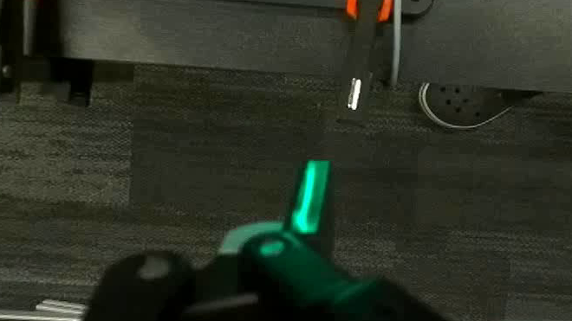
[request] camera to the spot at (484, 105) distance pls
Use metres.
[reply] 1.127 metres
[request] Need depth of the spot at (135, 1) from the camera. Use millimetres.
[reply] 451 millimetres
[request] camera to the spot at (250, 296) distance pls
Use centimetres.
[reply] 11.3 centimetres
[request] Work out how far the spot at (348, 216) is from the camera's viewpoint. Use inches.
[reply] 48.2 inches
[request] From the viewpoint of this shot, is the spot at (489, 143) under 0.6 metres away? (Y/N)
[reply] N
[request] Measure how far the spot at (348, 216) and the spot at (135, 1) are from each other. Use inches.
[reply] 32.8 inches
